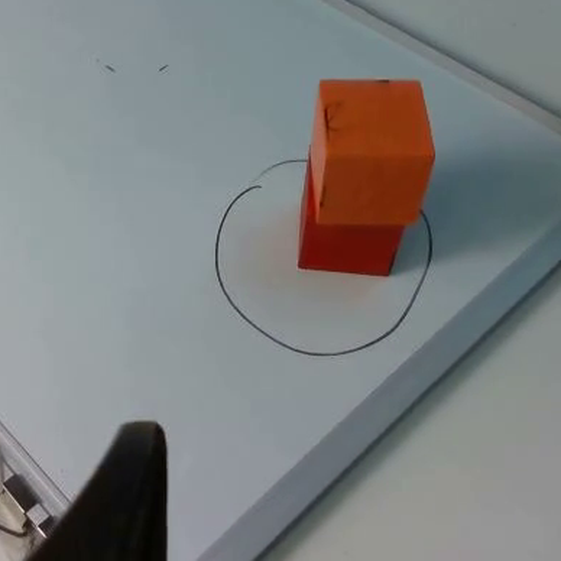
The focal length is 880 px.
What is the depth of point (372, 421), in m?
0.425
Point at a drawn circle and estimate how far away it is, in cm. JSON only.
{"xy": [314, 314], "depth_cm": 46.5}
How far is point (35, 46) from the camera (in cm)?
60.9
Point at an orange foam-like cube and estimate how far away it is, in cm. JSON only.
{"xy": [372, 152], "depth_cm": 40.3}
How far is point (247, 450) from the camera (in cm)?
41.5
